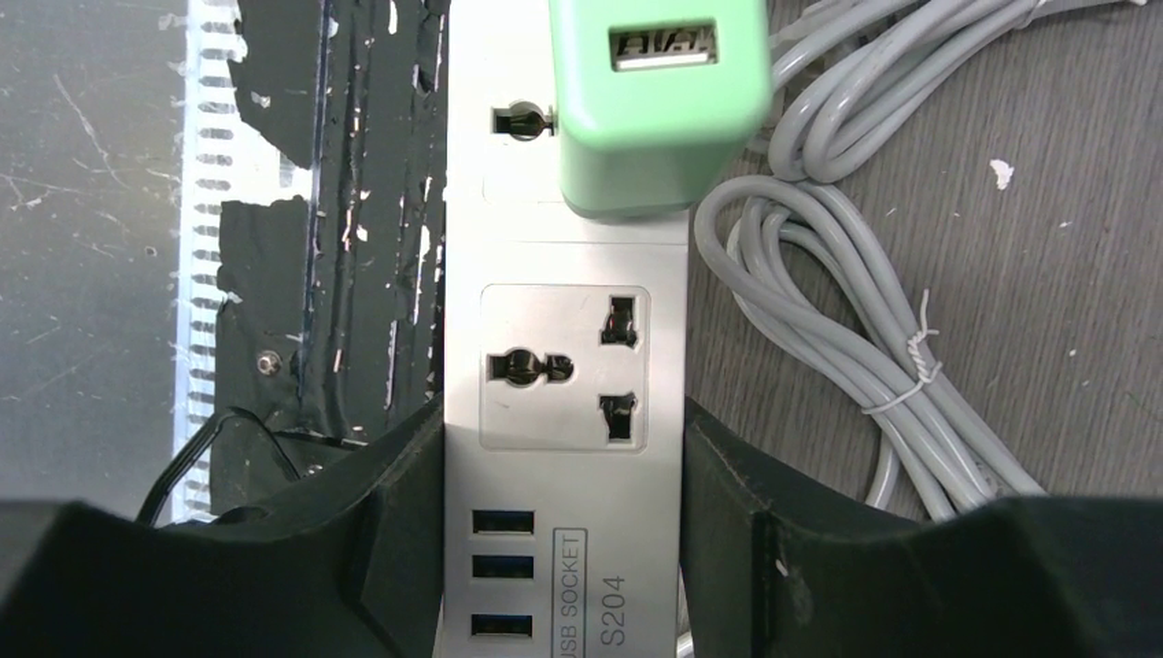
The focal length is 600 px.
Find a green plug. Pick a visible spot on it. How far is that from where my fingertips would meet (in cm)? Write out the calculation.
Where the fingertips would meet: at (562, 408), depth ≈ 14.9 cm
Green plug: at (660, 61), depth ≈ 7.1 cm
Ahead = object depth - fingertip depth = 7.1 - 14.9 = -7.8 cm
Right of the fingertips ≈ 1.3 cm
Down from the fingertips ≈ -5.1 cm
Distance = √(ahead² + right² + down²) = √((-7.8)² + 1.3² + (-5.1)²) = 9.4 cm
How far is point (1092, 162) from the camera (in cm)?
19.8
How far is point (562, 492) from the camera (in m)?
0.119
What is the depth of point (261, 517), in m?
0.072
